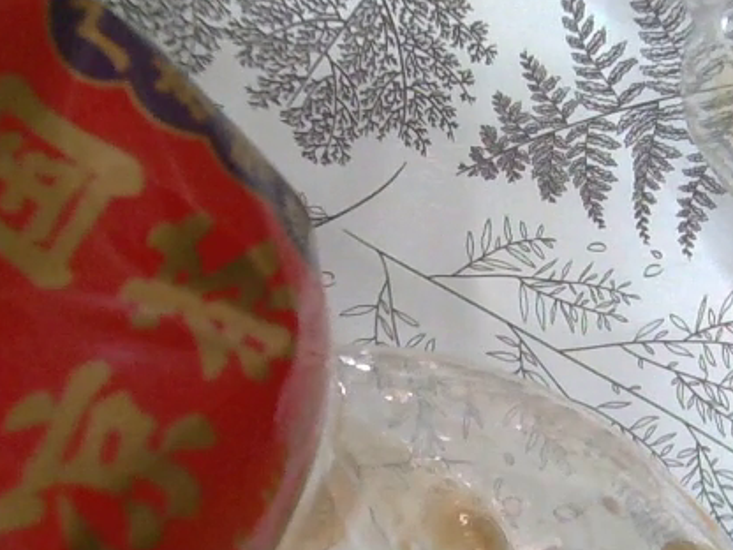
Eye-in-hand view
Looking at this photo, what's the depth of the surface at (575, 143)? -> Roughly 0.176 m
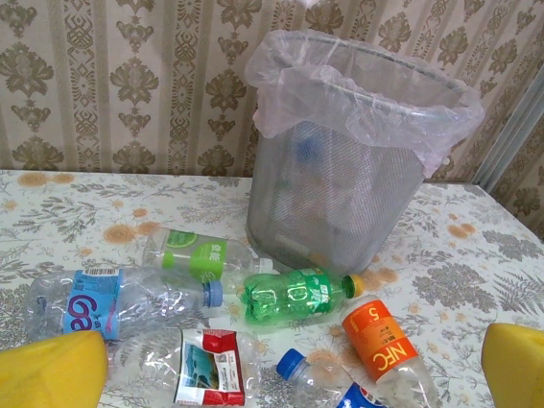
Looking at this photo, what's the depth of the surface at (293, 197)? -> Roughly 0.457 m
